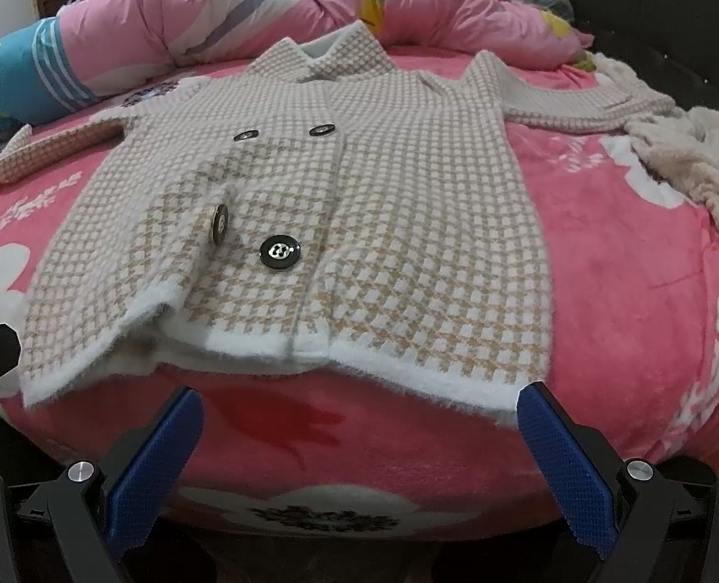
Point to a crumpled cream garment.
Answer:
(716, 166)

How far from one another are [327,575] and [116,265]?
1.921 feet

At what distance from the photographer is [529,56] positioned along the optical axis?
2.530ft

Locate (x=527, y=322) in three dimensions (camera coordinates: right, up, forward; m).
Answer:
(0.098, -0.018, 0.210)

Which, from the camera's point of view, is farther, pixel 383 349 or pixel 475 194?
pixel 475 194

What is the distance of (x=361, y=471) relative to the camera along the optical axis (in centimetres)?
20.8

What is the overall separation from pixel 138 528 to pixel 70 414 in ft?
0.68

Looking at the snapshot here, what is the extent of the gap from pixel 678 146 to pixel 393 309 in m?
0.45

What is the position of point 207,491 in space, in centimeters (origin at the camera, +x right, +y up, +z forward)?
(-10.7, -14.2, 23.1)

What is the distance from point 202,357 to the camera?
0.664ft

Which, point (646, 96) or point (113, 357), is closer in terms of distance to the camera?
point (113, 357)

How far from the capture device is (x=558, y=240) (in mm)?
279

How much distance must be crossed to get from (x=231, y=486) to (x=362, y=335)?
135mm

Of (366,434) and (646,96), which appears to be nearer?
(366,434)

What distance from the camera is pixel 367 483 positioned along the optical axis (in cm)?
21.0

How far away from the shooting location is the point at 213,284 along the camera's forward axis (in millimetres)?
226

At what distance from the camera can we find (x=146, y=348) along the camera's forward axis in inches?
7.90

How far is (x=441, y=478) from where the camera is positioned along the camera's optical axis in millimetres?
207
